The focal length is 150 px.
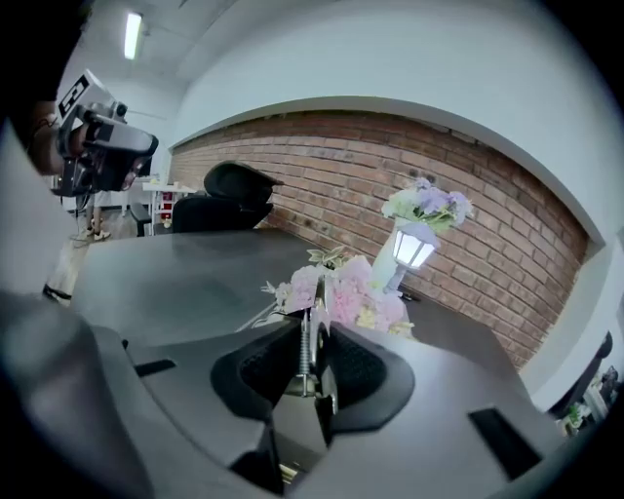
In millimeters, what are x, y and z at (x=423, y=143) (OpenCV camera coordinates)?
(447, -433, 436)

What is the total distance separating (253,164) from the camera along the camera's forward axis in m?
0.89

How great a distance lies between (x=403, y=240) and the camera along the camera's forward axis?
22.2cm

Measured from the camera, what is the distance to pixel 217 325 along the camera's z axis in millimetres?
188

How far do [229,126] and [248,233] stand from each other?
123.6 cm

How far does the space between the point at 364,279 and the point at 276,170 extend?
2.804 ft

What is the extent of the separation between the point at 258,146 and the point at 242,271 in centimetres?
93.5

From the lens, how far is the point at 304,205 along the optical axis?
73.8 cm

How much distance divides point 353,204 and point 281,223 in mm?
418

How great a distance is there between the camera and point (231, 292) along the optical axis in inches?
10.35

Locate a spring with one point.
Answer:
[303, 343]

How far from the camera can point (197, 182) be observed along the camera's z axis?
1.39 meters

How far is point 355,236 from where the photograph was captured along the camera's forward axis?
2.084ft

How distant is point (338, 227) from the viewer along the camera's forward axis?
66.8 centimetres

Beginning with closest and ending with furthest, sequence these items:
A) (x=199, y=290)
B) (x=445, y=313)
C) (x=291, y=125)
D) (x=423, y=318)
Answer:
1. (x=199, y=290)
2. (x=423, y=318)
3. (x=445, y=313)
4. (x=291, y=125)

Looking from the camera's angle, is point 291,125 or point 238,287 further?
point 291,125

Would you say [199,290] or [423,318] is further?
[423,318]

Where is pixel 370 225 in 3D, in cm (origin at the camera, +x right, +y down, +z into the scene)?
(24.4, -10.4, 59.7)
